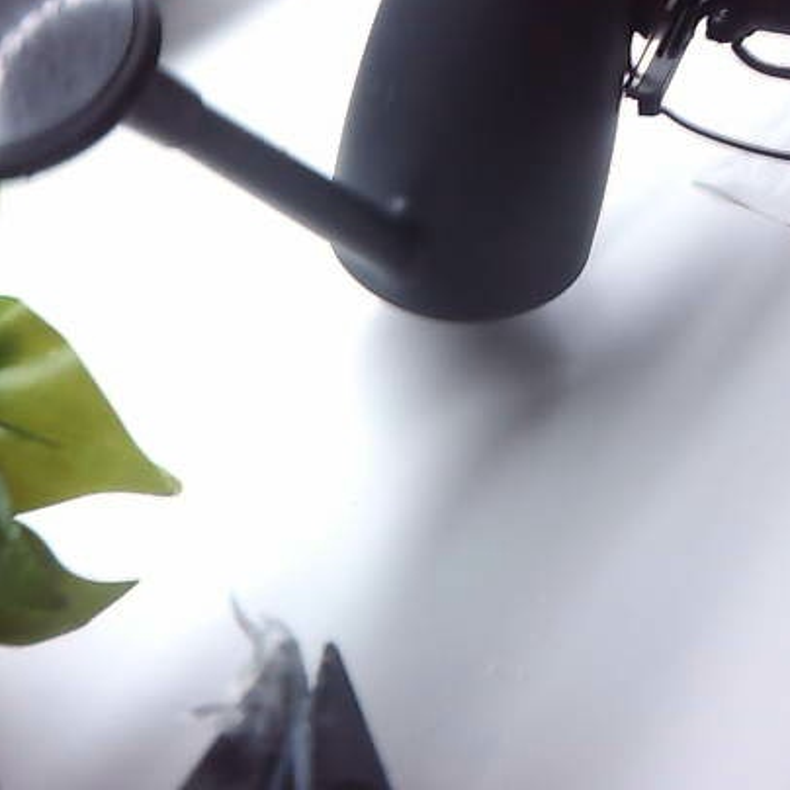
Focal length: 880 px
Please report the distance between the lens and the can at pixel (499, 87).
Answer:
14 inches.
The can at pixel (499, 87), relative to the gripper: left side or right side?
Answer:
Right.
